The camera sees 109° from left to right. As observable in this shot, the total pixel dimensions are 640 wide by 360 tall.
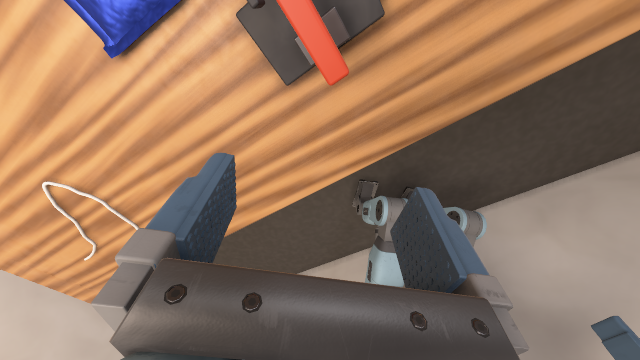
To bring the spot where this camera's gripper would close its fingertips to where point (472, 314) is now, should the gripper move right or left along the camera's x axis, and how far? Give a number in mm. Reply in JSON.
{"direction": "right", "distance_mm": 42}

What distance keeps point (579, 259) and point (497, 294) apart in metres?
1.66

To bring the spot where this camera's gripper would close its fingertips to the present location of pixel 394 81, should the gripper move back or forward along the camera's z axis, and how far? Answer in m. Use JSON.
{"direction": "forward", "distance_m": 0.265}

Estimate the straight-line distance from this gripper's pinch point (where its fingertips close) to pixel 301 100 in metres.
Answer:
0.33

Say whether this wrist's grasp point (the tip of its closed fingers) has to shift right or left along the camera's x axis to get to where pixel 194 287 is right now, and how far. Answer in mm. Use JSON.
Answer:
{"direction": "left", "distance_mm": 32}

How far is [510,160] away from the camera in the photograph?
4.459 feet

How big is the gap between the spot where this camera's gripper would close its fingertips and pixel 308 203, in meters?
1.48

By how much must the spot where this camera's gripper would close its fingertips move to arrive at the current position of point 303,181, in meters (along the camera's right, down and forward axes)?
(-0.039, -0.006, 0.401)

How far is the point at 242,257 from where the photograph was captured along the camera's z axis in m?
2.02

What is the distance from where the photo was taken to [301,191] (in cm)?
55.1

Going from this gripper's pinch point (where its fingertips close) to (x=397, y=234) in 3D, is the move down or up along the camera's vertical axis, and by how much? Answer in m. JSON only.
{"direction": "down", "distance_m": 0.022}

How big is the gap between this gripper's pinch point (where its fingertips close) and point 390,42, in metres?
0.34

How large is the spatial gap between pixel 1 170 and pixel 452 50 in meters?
0.97

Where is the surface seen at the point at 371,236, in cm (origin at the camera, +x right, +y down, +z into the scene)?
(40.1, 44.0, 180.7)

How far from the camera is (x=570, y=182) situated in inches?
54.81

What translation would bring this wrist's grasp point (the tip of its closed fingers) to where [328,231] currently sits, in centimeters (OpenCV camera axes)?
(6.4, 38.6, 165.0)

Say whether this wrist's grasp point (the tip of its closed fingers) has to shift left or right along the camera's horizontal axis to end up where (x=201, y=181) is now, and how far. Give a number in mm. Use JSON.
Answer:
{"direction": "left", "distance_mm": 49}

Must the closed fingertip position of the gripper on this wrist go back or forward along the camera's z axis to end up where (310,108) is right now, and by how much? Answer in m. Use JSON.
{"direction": "forward", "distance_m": 0.296}

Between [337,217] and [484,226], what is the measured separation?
2.959 feet

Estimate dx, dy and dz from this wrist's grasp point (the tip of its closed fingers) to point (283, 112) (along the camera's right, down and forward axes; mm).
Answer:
(-69, -136, 302)
